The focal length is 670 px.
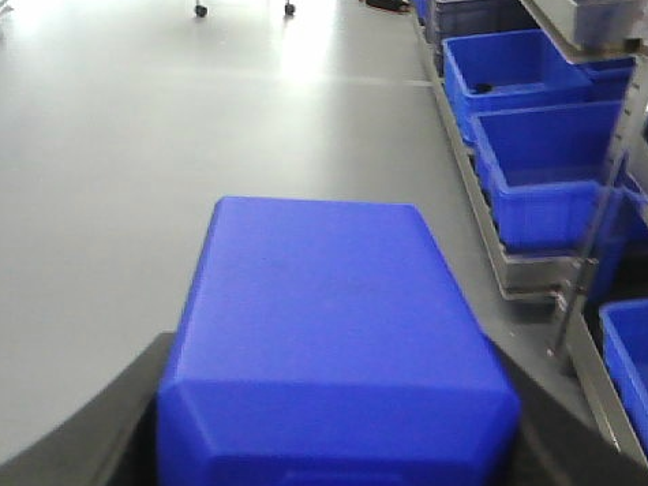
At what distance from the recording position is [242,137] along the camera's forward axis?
2.25m

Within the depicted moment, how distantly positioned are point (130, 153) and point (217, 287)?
2133mm

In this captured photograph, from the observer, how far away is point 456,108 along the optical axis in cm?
191.2

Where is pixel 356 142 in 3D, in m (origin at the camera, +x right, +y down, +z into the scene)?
(0.110, -0.337, 2.245)

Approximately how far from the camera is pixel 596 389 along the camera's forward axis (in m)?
1.27

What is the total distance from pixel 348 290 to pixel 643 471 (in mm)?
47

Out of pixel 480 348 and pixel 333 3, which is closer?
pixel 480 348

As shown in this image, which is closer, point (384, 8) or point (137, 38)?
point (137, 38)

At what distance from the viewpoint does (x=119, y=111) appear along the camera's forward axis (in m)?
2.36

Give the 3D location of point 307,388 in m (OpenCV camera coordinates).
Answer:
(-0.002, 0.018, 0.086)

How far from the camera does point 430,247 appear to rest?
130mm

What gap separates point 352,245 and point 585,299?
4.379 ft

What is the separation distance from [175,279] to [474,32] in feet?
4.03

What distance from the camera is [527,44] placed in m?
2.05

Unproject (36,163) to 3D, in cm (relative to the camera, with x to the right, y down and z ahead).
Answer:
(-88.0, -24.6, 207.0)

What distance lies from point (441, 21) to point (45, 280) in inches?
55.03

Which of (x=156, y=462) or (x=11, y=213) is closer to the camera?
(x=156, y=462)

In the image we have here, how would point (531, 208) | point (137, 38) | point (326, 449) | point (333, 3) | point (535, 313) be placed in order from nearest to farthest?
point (326, 449), point (531, 208), point (535, 313), point (137, 38), point (333, 3)

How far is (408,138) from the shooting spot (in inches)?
89.77

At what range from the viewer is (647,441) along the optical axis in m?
1.08

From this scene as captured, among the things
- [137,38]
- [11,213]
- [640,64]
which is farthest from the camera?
[137,38]

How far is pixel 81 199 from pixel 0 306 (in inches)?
17.40

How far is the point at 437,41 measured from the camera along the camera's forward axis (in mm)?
2216
